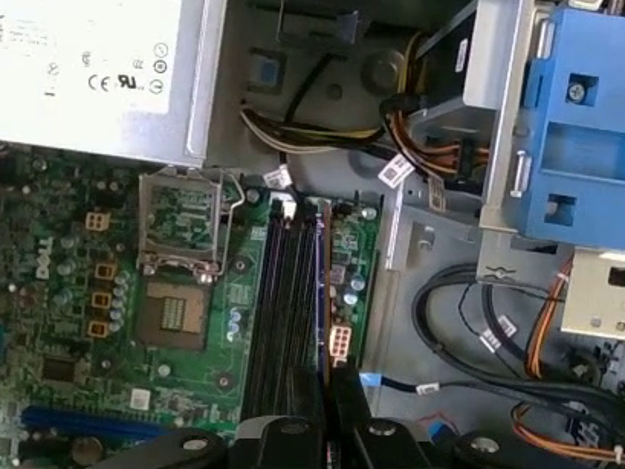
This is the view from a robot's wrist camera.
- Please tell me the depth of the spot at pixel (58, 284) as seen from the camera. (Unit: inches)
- About 14.6 in from the camera.
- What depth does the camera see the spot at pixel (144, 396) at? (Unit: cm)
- Estimated at 38.0 cm.
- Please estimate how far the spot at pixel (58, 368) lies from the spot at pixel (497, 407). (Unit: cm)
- approx 28.1 cm
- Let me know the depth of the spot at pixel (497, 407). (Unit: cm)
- 39.7 cm.
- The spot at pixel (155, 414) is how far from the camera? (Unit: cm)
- Roughly 38.2 cm from the viewpoint.
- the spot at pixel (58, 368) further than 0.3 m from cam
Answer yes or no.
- yes
